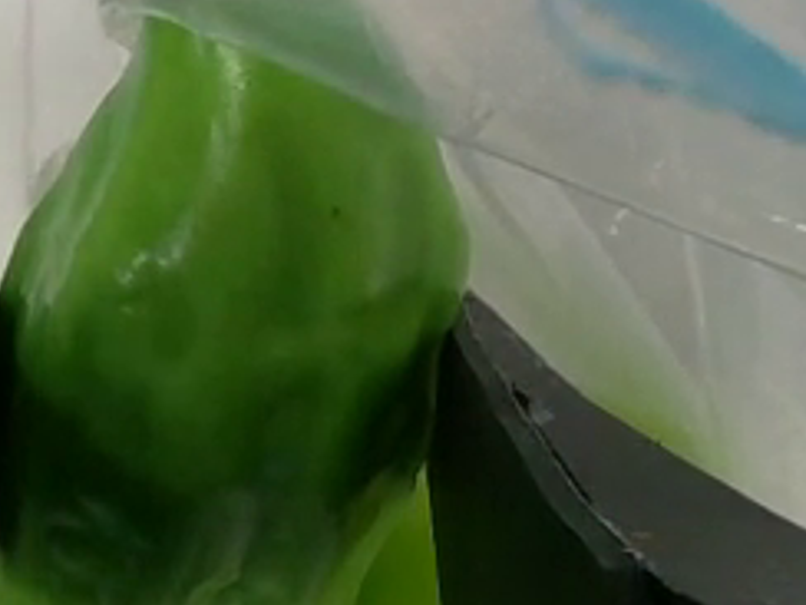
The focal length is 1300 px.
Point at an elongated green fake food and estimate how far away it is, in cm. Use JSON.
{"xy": [232, 285], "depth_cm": 11.6}
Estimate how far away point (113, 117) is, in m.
0.123
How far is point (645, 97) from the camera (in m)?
0.250
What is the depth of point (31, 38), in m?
0.281
